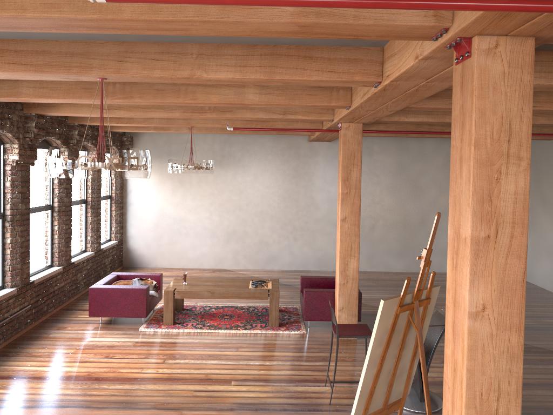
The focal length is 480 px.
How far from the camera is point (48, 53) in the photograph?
12.3 ft

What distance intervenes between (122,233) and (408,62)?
9672 millimetres

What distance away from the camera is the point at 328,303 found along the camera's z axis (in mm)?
7150

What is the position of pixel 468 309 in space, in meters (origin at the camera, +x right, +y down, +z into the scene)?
(0.95, 0.61, 2.37)

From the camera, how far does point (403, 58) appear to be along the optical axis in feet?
10.5

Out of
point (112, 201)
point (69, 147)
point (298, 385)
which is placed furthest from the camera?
point (112, 201)

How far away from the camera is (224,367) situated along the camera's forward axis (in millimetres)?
5806

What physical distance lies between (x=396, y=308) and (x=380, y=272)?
839cm

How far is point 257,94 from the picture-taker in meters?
5.24

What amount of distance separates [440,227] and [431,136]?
283 centimetres

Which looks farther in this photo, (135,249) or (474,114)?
(135,249)

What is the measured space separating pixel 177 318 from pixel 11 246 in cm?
264

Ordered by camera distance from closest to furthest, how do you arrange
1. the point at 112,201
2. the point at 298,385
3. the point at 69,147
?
1. the point at 69,147
2. the point at 298,385
3. the point at 112,201

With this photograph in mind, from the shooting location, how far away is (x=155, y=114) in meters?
6.69

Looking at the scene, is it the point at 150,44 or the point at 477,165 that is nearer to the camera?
the point at 477,165

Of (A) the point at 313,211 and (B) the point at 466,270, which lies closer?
(B) the point at 466,270

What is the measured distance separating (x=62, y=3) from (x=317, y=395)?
4.45m

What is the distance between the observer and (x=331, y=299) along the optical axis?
23.5 ft

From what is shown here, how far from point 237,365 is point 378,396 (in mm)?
2739

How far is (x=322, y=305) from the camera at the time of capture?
282 inches

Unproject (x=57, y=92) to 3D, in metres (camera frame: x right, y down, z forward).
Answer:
(-2.39, -1.01, 5.22)

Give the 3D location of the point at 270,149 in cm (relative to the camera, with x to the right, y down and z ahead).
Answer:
(-15, -86, 1140)

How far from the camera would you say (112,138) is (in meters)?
9.85
